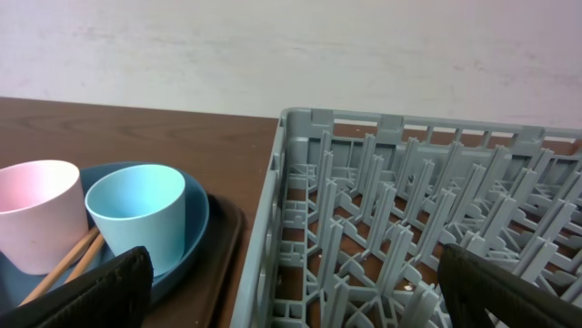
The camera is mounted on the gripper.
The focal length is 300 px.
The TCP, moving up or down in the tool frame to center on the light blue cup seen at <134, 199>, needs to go 3.0 in down.
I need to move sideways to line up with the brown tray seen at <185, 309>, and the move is 3.4 in to the left.
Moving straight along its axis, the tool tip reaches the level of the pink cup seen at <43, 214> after 4.6 in.
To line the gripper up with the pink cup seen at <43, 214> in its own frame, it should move 7.5 in to the left and 2.4 in down.
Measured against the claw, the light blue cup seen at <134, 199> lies left.
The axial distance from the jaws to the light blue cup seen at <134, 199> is 6.5 in.
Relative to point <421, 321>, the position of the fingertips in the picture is higher.
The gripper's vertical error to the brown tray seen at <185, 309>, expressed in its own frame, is 5.6 in down.
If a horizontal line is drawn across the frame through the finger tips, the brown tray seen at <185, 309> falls below it.
